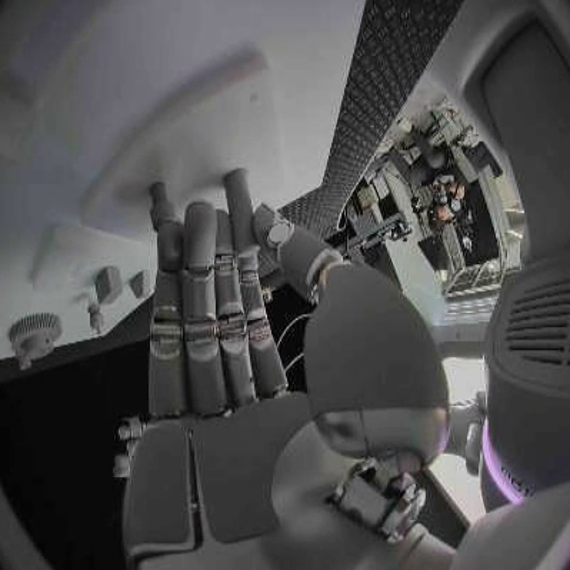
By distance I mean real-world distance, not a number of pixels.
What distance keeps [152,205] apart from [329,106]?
12.2 cm

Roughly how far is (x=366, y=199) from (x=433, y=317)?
284.1 centimetres

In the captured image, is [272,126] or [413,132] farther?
[413,132]

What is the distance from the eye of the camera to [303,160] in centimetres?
15.1

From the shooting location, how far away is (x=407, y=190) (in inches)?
98.44

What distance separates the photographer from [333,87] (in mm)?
90

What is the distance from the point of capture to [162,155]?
0.234 ft

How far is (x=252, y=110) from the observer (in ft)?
0.27

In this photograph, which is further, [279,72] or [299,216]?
[299,216]

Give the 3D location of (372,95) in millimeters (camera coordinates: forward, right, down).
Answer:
(110, 66, -116)

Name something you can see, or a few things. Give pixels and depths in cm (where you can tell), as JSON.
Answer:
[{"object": "gear", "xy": [33, 336]}, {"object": "board", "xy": [202, 132], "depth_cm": 7.5}]

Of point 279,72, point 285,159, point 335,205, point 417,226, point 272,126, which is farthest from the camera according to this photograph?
point 417,226

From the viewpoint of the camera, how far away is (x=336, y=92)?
93mm

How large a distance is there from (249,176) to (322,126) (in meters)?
0.06

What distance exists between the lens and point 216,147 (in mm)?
89

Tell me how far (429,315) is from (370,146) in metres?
3.72

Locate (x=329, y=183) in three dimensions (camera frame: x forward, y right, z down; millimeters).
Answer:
(236, 58, -108)

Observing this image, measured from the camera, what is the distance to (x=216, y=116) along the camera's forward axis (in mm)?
72
